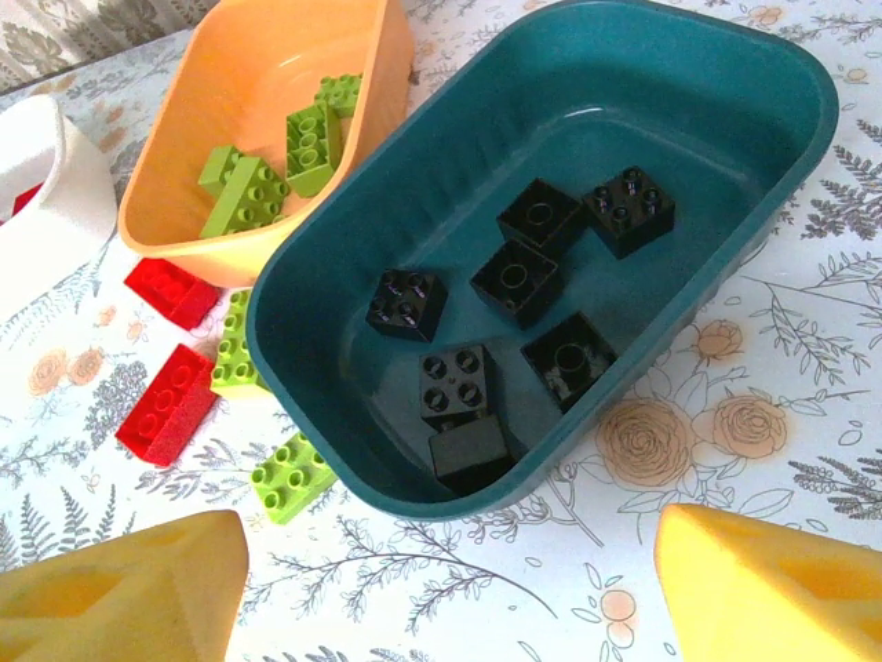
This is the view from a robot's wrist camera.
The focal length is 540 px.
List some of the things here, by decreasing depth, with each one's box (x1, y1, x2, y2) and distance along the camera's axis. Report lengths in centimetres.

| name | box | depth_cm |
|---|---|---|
| orange plastic bin | [119, 0, 413, 287] | 42.4 |
| white bin | [0, 95, 117, 323] | 39.2 |
| green toy block | [314, 74, 362, 117] | 37.8 |
| green toy block | [198, 145, 243, 199] | 36.3 |
| green toy block | [287, 102, 342, 197] | 36.1 |
| green toy block | [200, 156, 291, 239] | 34.2 |
| red toy block | [124, 259, 220, 331] | 33.8 |
| red toy block | [116, 345, 218, 466] | 30.2 |
| green toy block | [211, 291, 270, 399] | 29.2 |
| black toy block | [367, 269, 448, 342] | 27.1 |
| black toy block | [498, 179, 588, 259] | 27.1 |
| black toy block | [471, 240, 564, 328] | 26.6 |
| green toy block | [251, 432, 336, 524] | 26.4 |
| dark teal plastic bin | [247, 0, 838, 520] | 25.2 |
| black toy block | [584, 167, 675, 259] | 25.0 |
| black toy block | [420, 345, 492, 432] | 24.6 |
| black toy block | [521, 313, 616, 412] | 23.5 |
| black toy block | [429, 415, 515, 496] | 21.4 |

